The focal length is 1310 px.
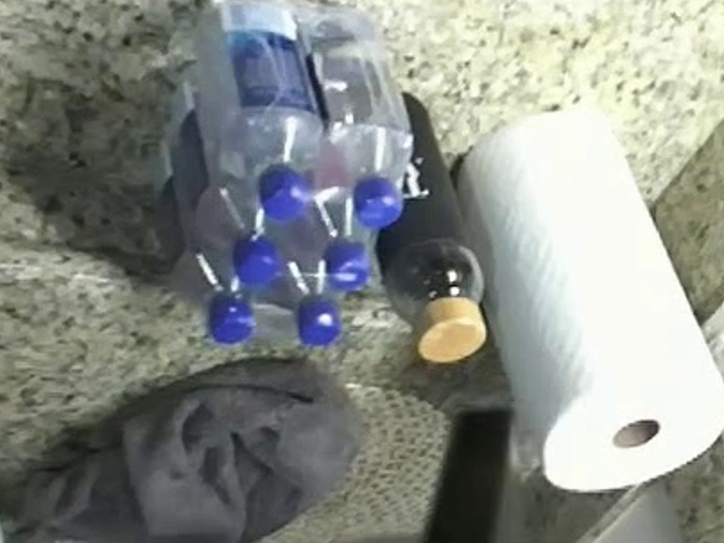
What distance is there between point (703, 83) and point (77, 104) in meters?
0.509

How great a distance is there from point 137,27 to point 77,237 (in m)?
0.170

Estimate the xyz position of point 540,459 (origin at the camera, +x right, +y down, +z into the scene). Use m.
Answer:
(0.138, 0.146, 1.009)

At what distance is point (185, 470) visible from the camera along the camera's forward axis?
1.136m

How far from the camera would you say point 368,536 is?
1393 millimetres

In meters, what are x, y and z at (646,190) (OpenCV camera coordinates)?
(0.269, -0.078, 1.228)

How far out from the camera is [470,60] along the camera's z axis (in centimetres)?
105.4

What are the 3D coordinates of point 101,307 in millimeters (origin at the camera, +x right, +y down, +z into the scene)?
(-188, 28, 1042)

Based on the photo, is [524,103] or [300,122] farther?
[524,103]

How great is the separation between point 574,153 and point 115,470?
1.531 ft

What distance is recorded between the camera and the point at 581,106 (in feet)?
3.668

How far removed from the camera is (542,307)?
1.033m

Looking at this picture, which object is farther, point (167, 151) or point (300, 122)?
point (167, 151)

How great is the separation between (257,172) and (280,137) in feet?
0.092

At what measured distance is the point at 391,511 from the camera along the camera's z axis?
1364 mm

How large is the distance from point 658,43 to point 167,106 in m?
0.393

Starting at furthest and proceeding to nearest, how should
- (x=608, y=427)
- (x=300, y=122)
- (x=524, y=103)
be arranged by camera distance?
(x=524, y=103) > (x=608, y=427) > (x=300, y=122)

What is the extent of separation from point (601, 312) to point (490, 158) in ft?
0.629

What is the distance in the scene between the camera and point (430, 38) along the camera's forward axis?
1029 millimetres

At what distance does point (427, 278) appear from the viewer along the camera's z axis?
99.1 centimetres

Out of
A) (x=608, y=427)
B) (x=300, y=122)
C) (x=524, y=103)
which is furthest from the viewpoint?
(x=524, y=103)

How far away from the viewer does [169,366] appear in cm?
111.5
